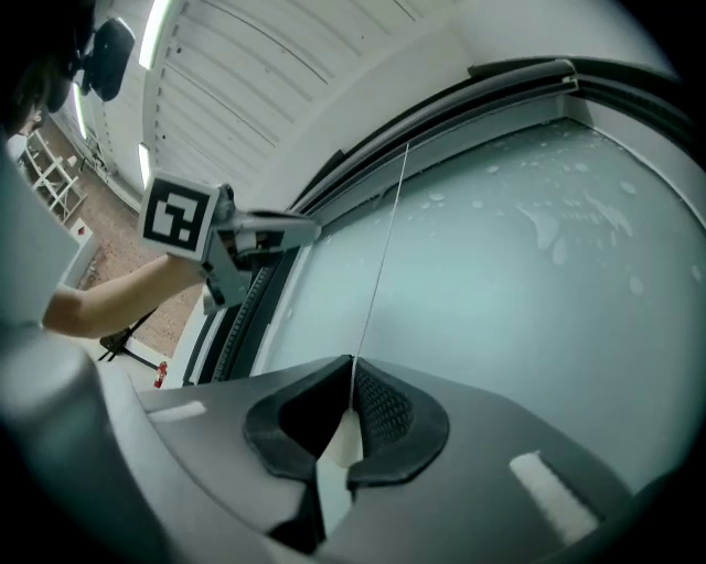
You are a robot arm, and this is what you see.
Say how far the surface at column 245, row 216 is from the surface at column 459, row 241.
A: 25.4 cm
B: 53.0 cm
A: 25.4 cm

Depth estimate for the surface at column 459, row 241, please.
A: 32.4 cm
B: 55.6 cm
C: 95.3 cm
D: 18.9 cm
D: 18.9 cm

Tell me whether the surface at column 450, row 351 is closer to the camera than the surface at column 488, row 171.
A: No
B: Yes
B: Yes

Ranking the surface at column 265, row 303 and the surface at column 495, row 234 by distance from the camera, which comes out farther?
A: the surface at column 265, row 303
B: the surface at column 495, row 234
A: the surface at column 265, row 303

In this image, is the surface at column 245, row 216 over 27 cm away from the camera?
A: Yes
B: No
B: No

what depth is the surface at column 440, row 283 at
A: 8.9 cm
B: 12.7 cm
C: 18.1 cm
C: 18.1 cm

What is the true 3D distance from the surface at column 440, row 283 to the surface at column 495, row 234?
A: 4.4 cm
B: 9.2 cm
B: 9.2 cm

